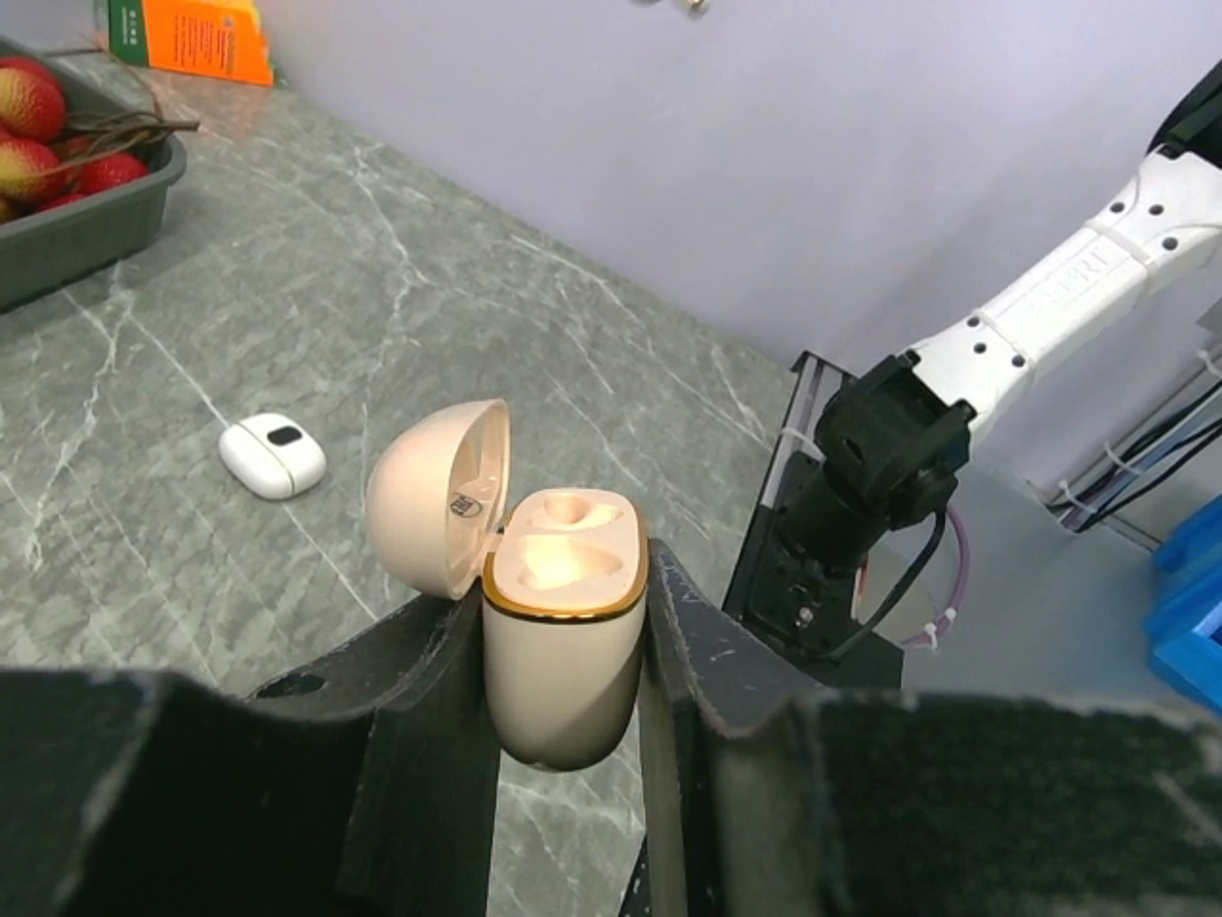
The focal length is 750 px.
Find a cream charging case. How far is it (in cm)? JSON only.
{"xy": [566, 568], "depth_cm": 10.8}
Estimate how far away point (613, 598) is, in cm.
9.9
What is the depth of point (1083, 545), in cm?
70.8
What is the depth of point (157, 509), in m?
0.374
